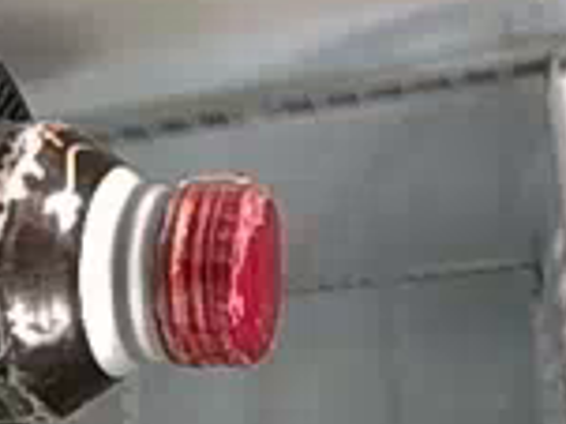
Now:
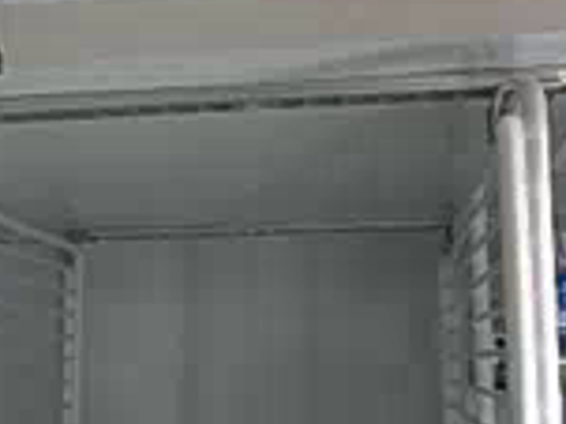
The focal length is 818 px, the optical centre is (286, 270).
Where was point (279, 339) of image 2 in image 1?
[355, 406]
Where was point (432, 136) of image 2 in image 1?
[488, 141]
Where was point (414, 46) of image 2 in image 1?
[431, 6]
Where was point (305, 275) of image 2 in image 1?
[380, 332]
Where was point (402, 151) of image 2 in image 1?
[458, 167]
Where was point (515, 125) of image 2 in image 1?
out of view
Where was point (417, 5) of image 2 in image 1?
out of view
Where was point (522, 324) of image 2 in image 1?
out of view
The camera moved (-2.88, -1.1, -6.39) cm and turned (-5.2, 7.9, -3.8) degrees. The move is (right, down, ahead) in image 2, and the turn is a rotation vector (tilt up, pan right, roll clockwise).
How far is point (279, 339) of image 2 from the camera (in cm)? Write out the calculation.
In image 1: (355, 406)
Lens distortion: small
Without the rotation = (355, 406) rotated by (5.2, -7.9, 3.8) degrees = (235, 331)
Shift in x = 235 - 279 = -44 px
Pixels from centre = 235 - 286 = -51 px
Depth = (focal length * move right - pixels from centre * move ahead) / shift = (818 * (-2.88) - (-51) * (-6.39)) / (-44) = (-2355.84 - 325.89) / (-44) = -2681.73 / (-44) = 60.9 cm
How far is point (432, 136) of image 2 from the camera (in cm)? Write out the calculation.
In image 1: (488, 141)
Lens distortion: small
Without the rotation = (488, 141) rotated by (5.2, -7.9, 3.8) degrees = (384, 78)
Shift in y = 78 - 136 = -58 px
Pixels from centre = 78 - 270 = -192 px
Depth = (focal length * move down - pixels from centre * move ahead) / shift = (818 * (-1.1) - (-192) * (-6.39)) / (-58) = (-899.8 - 1226.88) / (-58) = -2126.68 / (-58) = 36.7 cm
